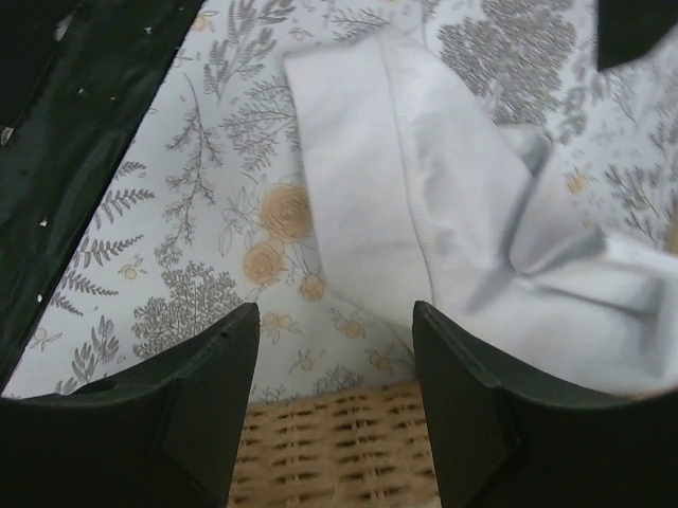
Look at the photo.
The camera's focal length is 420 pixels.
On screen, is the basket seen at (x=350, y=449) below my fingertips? yes
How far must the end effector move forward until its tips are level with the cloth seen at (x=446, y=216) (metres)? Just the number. 0.124
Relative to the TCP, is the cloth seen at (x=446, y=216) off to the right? yes
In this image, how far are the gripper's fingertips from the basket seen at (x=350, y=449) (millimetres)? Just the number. 127
